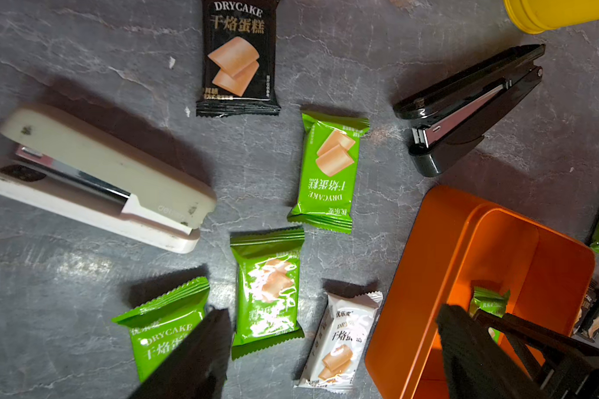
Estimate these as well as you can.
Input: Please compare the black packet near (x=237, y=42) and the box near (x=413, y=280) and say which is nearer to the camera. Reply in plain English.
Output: Between the black packet near (x=237, y=42) and the box near (x=413, y=280), the one closer to the camera is the black packet.
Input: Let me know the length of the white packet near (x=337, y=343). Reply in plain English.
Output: The length of the white packet near (x=337, y=343) is about 76 millimetres.
